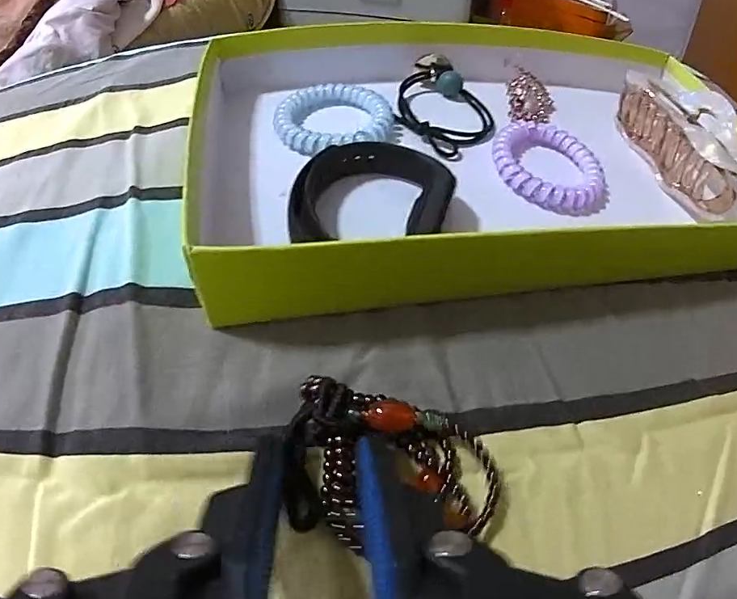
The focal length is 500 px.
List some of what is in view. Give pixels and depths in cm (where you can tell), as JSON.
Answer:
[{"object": "striped table cloth", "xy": [43, 331], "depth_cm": 13.9}, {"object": "purple coil tie", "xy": [548, 162]}, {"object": "dark beaded bracelet", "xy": [339, 466]}, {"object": "orange box", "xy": [552, 3], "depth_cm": 93.9}, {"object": "black hair tie", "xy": [443, 108]}, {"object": "blue coil tie", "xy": [334, 117]}]

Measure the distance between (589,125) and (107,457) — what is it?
257 millimetres

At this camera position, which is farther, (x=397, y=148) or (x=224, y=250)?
(x=397, y=148)

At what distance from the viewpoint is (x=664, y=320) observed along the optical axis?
0.519 feet

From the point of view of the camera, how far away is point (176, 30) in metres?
0.658

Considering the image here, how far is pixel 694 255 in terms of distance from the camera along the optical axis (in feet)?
0.518

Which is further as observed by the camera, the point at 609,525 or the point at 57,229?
the point at 57,229

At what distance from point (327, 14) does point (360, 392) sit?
952 mm

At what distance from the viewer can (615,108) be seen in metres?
0.248

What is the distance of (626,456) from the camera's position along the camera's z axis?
0.417ft

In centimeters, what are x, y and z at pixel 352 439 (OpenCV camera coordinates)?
(-0.4, 3.4, 11.8)

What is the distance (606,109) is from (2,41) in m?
0.680

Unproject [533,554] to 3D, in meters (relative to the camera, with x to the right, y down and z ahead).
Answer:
(0.044, 0.064, 0.110)

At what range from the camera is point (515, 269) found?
0.145m

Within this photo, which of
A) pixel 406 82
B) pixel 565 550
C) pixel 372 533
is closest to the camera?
pixel 372 533

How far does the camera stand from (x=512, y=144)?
20.2 centimetres

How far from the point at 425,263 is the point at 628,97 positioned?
16.8 cm

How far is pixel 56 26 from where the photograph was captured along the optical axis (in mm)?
436
